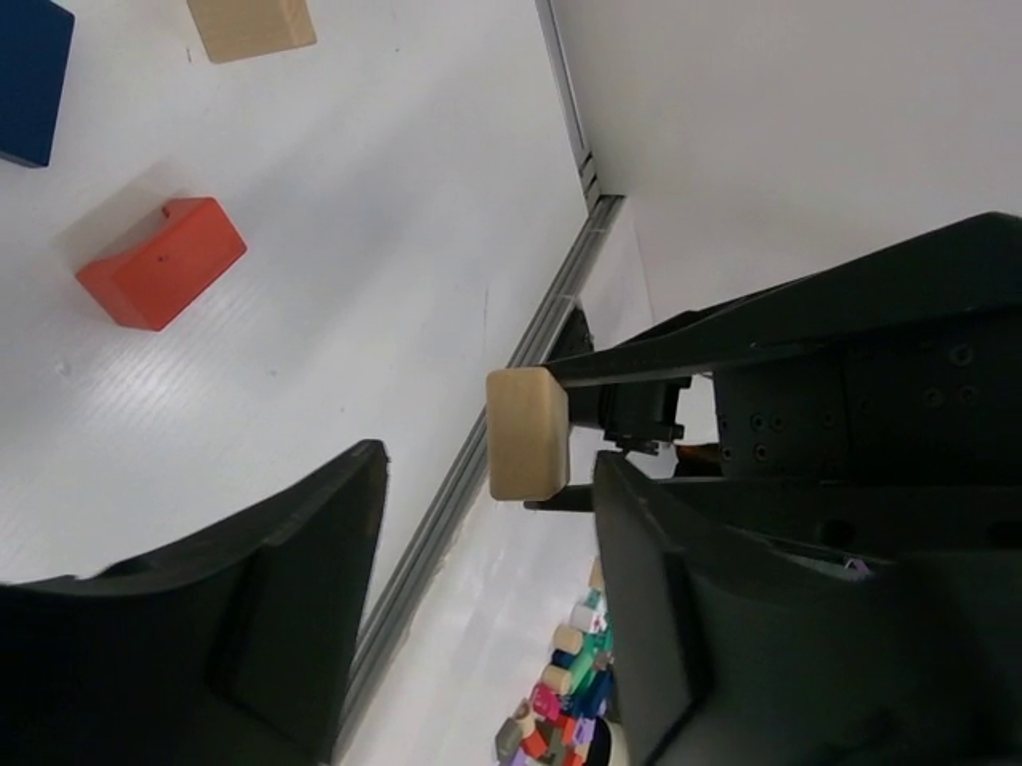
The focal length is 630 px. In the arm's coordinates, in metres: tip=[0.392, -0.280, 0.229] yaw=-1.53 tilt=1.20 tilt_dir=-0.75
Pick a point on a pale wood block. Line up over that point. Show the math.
Pale wood block: pixel (527, 402)
Going straight down, the gripper lands at: (485, 458)
Error right in the image ≈ 0.003 m
Error up in the image ≈ 0.014 m
Image right, in the arm's axes = (cos(yaw), sin(yaw)) = (cos(-1.53), sin(-1.53)) = (0.041, -0.999)
Image up, in the arm's axes = (-sin(yaw), cos(yaw)) = (0.999, 0.041)
Move = error right · image right + error up · image up = 0.003 · (0.041, -0.999) + 0.014 · (0.999, 0.041) = (0.014, -0.002) m
Target = tip + move = (0.392, -0.280) + (0.014, -0.002) = (0.406, -0.282) m
Length of the move = √(0.014² + (-0.002)²) = 0.014 m
Already lined up (within 0.02 m)? 0.014 < 0.02, so yes
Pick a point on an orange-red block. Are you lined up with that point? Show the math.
Orange-red block: pixel (147, 283)
Going straight down, the gripper lands at: (485, 458)
Error right in the image ≈ 0.030 m (measured parallel to the ground, though from here the point appears left of the landing spot)
Error up in the image ≈ 0.041 m
Image right, in the arm's axes = (cos(yaw), sin(yaw)) = (cos(-1.53), sin(-1.53)) = (0.041, -0.999)
Image up, in the arm's axes = (-sin(yaw), cos(yaw)) = (0.999, 0.041)
Move = error right · image right + error up · image up = 0.030 · (0.041, -0.999) + 0.041 · (0.999, 0.041) = (0.042, -0.028) m
Target = tip + move = (0.392, -0.280) + (0.042, -0.028) = (0.434, -0.308) m
Length of the move = √(0.042² + (-0.028)²) = 0.050 m
Lined up (within 0.02 m)? 0.050 ≥ 0.02, so no
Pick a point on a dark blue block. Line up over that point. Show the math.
Dark blue block: pixel (37, 27)
Going straight down, the gripper lands at: (485, 458)
Error right in the image ≈ 0.005 m (measured parallel to the ground, though from here the point appears left of the landing spot)
Error up in the image ≈ 0.132 m
Image right, in the arm's axes = (cos(yaw), sin(yaw)) = (cos(-1.53), sin(-1.53)) = (0.041, -0.999)
Image up, in the arm's axes = (-sin(yaw), cos(yaw)) = (0.999, 0.041)
Move = error right · image right + error up · image up = 0.005 · (0.041, -0.999) + 0.132 · (0.999, 0.041) = (0.132, 0.000) m
Target = tip + move = (0.392, -0.280) + (0.132, 0.000) = (0.524, -0.280) m
Length of the move = √(0.132² + 0.000²) = 0.132 m
Already lined up (within 0.02 m)? 0.132 ≥ 0.02, so no
